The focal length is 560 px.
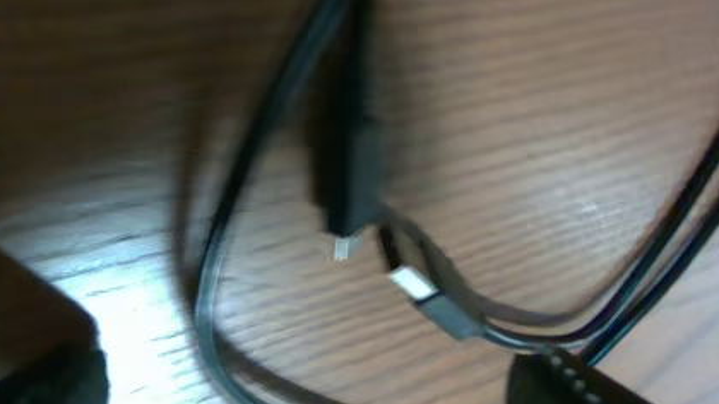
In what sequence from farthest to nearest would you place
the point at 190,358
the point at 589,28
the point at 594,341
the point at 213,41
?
the point at 594,341 > the point at 589,28 > the point at 190,358 > the point at 213,41

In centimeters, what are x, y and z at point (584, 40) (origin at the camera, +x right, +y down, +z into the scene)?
(5.1, -3.7, 13.0)

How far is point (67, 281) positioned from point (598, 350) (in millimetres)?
165

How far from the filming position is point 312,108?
9.8 centimetres

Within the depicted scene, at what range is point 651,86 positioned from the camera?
0.494 feet

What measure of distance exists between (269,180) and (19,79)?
43 millimetres

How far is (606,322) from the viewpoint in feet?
0.614

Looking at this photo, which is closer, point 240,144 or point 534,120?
point 240,144

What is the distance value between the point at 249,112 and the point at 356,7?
0.026 metres

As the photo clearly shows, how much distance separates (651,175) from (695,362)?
0.392 feet

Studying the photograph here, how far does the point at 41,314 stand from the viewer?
0.086 m

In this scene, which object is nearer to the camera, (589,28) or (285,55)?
(285,55)

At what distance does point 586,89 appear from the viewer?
0.137m

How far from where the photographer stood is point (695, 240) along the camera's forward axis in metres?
0.197

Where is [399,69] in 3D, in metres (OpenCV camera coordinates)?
(0.007, -0.025, 0.105)

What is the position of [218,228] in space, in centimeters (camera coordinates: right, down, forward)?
(-2.5, 0.5, 9.7)

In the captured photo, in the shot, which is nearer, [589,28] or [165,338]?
[165,338]

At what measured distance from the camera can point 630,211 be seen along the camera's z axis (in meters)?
0.169

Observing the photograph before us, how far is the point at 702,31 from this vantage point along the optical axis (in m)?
0.153

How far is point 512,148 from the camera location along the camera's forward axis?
0.429 ft

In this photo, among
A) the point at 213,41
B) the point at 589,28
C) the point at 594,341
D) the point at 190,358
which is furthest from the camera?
the point at 594,341

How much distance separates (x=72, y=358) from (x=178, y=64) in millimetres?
51

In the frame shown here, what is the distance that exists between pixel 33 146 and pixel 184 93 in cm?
2.3
